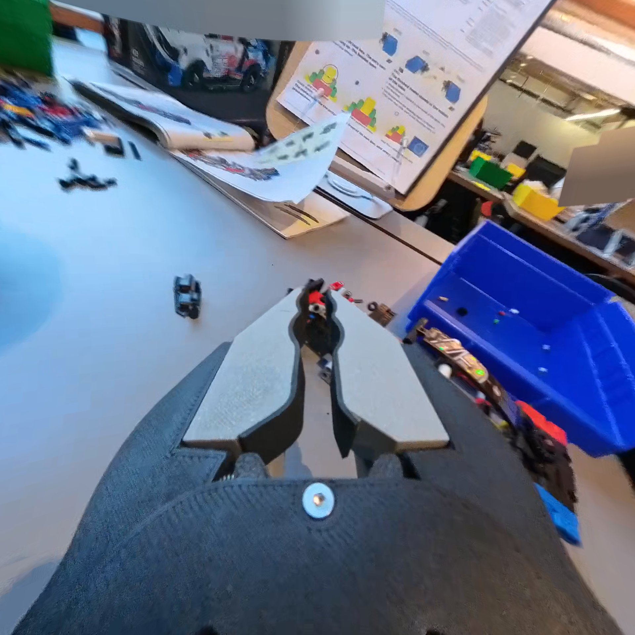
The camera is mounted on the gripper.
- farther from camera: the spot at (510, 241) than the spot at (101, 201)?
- Yes.
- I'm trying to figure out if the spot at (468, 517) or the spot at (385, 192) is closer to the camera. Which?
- The spot at (468, 517).
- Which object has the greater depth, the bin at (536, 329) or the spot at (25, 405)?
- The bin at (536, 329).
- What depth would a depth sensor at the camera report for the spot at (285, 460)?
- 16.8 centimetres.
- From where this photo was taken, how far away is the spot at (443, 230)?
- 174.7 centimetres.
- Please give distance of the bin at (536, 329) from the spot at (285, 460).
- 48.9 centimetres.
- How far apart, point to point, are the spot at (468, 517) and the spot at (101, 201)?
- 37.7 centimetres.
